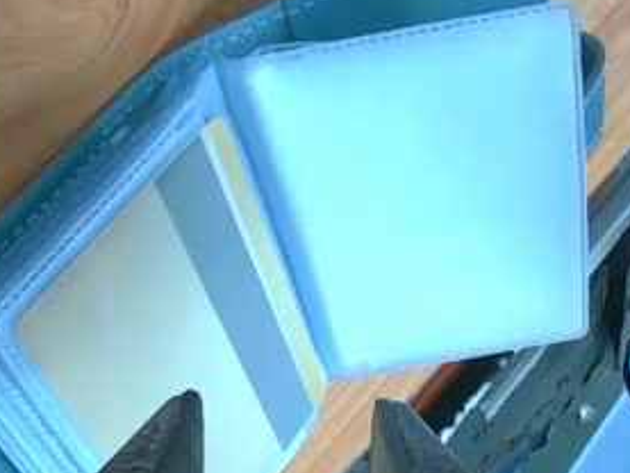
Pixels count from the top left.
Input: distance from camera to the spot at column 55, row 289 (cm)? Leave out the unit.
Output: 15.3
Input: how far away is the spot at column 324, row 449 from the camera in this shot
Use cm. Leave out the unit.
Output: 26.8
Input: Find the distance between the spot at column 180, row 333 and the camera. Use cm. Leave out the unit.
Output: 18.1
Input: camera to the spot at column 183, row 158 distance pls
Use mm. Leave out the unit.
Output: 168
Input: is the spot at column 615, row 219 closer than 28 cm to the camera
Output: No
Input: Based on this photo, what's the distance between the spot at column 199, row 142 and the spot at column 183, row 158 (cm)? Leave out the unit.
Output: 0.4
